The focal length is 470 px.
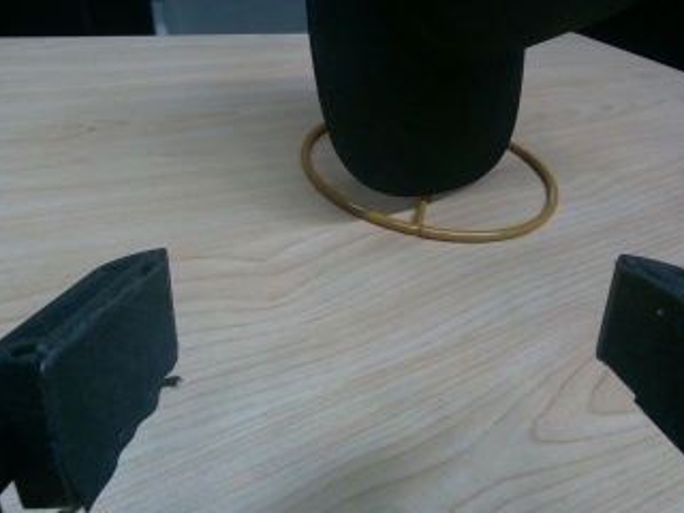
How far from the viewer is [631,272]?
0.08m

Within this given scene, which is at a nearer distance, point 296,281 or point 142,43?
point 296,281

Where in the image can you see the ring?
(422,227)

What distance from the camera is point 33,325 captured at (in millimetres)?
64

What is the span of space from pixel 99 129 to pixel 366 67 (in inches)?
7.22

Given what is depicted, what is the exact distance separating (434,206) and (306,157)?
0.08 m

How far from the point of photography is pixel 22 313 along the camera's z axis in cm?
17.2

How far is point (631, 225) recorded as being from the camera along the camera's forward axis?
10.53 inches

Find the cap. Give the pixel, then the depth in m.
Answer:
[415,88], 0.215 m

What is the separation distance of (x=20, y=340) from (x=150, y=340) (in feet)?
0.08

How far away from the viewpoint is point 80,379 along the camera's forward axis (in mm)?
64

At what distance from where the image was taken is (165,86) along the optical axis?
0.36 metres

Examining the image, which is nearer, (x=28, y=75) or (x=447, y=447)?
(x=447, y=447)

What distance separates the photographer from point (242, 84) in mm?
377

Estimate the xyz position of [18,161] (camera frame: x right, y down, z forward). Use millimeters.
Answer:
(-177, -52, 252)

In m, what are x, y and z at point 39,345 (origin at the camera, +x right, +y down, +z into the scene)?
(-0.039, 0.011, 0.060)

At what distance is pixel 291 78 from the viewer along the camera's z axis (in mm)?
401

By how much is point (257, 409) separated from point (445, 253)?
121mm
